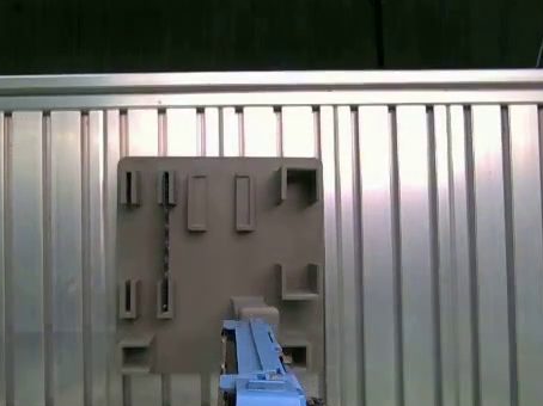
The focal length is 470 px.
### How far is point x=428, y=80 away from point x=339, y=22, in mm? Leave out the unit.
948

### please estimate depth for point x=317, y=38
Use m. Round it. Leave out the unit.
1.37

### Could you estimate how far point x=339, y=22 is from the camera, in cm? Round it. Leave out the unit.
138

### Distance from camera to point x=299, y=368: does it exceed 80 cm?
no

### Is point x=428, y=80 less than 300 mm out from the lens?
no

